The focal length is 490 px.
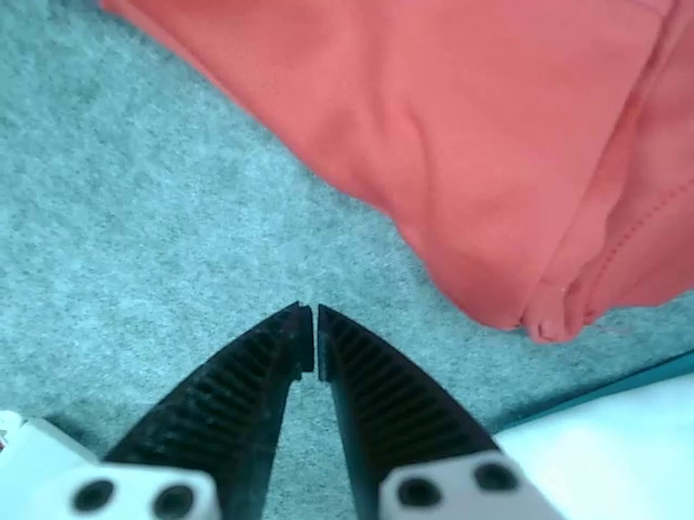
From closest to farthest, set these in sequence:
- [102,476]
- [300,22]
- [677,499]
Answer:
1. [102,476]
2. [300,22]
3. [677,499]

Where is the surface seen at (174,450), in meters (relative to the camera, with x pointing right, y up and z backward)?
(-0.028, -0.033, -0.084)

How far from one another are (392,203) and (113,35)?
92 mm

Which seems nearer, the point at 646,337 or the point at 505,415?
the point at 646,337

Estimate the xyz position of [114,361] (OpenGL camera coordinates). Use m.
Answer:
(-0.094, -0.044, -0.204)

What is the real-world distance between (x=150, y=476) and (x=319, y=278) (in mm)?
103

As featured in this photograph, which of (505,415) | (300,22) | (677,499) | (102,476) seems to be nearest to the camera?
(102,476)

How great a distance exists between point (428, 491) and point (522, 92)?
10.5 cm

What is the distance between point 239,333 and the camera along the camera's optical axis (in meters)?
0.19

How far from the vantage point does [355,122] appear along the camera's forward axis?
5.54 inches

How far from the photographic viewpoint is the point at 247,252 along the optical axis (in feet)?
0.56

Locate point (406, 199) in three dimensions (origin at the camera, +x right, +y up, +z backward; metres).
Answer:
(0.019, 0.016, -0.148)

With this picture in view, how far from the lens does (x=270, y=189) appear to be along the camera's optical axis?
157mm

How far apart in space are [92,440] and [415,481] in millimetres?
207

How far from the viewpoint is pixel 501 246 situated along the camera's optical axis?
14.2 centimetres

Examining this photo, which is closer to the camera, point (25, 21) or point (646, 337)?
point (25, 21)

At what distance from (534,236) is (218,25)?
0.342 feet

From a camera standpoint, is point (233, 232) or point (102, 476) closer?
point (102, 476)

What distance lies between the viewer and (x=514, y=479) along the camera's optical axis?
0.08 meters

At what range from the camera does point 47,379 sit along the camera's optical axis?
0.21 meters

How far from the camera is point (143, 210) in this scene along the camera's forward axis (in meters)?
0.17

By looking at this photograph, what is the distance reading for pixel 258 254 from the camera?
171 mm
